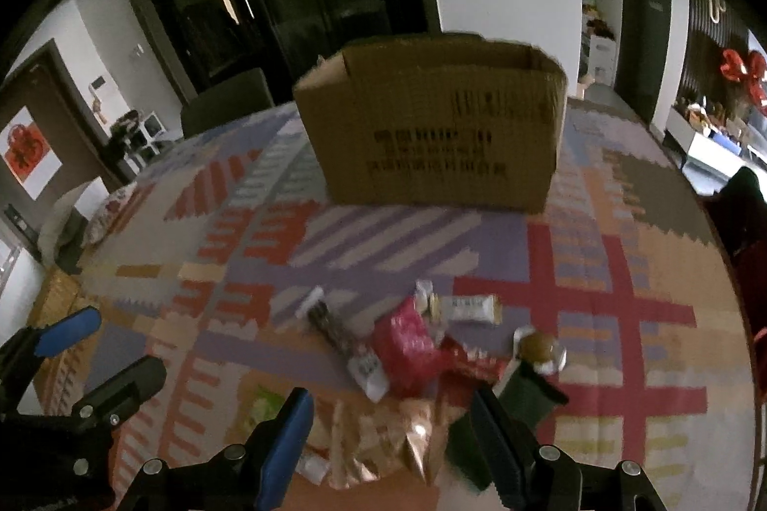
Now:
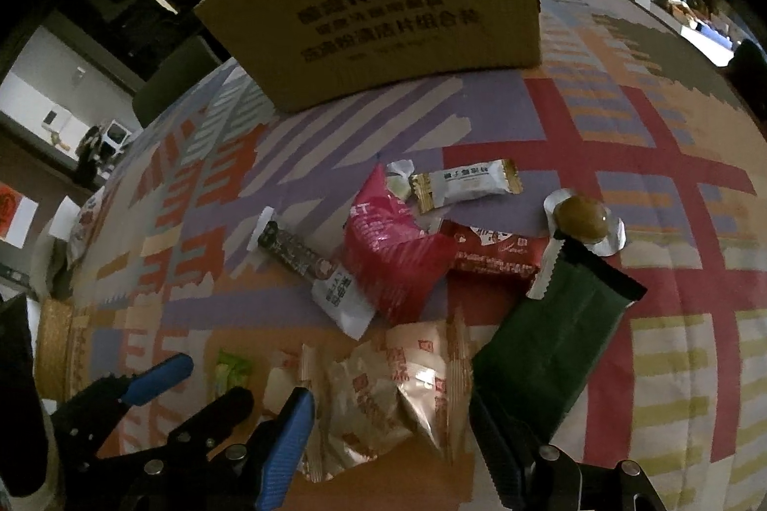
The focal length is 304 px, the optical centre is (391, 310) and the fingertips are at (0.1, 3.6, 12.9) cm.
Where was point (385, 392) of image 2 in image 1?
[397, 437]
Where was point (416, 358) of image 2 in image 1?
[416, 420]
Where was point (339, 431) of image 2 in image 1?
[362, 457]
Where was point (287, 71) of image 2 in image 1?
[350, 172]
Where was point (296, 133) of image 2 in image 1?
[344, 225]
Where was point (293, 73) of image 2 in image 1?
[353, 173]
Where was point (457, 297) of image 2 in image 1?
[444, 387]
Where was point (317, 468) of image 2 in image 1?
[339, 479]
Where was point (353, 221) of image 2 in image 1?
[392, 329]
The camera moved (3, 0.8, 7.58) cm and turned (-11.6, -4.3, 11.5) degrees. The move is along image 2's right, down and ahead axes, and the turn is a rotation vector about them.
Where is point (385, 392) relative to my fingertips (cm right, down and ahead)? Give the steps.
In image 1: (397, 437)
Lens distortion: small
Corrected for the turn = (397, 437) rotated by (11.6, 4.3, -11.5) degrees = (437, 365)
Parallax in x = 437 − 385 = 52 px
Pixels from centre = 437 − 391 = 46 px
Depth = (focal length × move right − pixels from centre × move ahead) ÷ parallax = (304 × 3 − 46 × 7.58) ÷ 52 = (912 − 348.68) ÷ 52 = 563.32 ÷ 52 = 10.8 cm
Right of the camera = (x − centre x) × depth ÷ focal length = (385 − 391) × 10.8 ÷ 304 = -0.2 cm
Down from the camera = (y − centre y) × depth ÷ focal length = (392 − 310) × 10.8 ÷ 304 = 2.9 cm
Offset = (right, down, depth) − fingertips = (-0.2, 2.9, 10.8) − (0.1, 3.6, 12.9) = (-0.3, -0.7, -2.1) cm
If I closed now, would that point be between the fingertips? maybe
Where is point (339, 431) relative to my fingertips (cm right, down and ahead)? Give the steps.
In image 1: (362, 457)
Lens distortion: small
Corrected for the turn = (362, 457) rotated by (11.6, 4.3, -11.5) degrees = (408, 388)
Parallax in x = 408 − 339 = 69 px
Pixels from centre = 408 − 391 = 17 px
Depth = (focal length × move right − pixels from centre × move ahead) ÷ parallax = (304 × 3 − 17 × 7.58) ÷ 69 = (912 − 128.86) ÷ 69 = 783.14 ÷ 69 = 11.3 cm
Right of the camera ≈ -2.1 cm
Down from the camera ≈ 4.8 cm
Offset = (right, down, depth) − fingertips = (-2.1, 4.8, 11.3) − (0.1, 3.6, 12.9) = (-2.2, 1.2, -1.6) cm
If I closed now, would that point be between the fingertips? maybe
